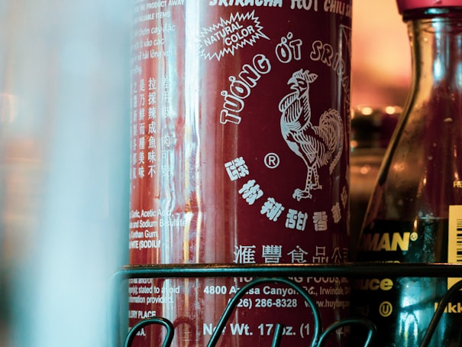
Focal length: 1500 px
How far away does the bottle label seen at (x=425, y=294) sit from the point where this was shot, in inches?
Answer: 18in
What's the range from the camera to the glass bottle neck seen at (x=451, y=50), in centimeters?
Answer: 49cm
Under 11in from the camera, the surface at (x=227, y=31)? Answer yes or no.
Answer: No
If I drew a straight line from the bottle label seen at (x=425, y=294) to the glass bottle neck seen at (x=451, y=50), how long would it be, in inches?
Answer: 3in
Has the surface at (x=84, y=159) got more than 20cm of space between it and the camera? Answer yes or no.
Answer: Yes
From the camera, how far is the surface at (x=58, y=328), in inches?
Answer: 13in
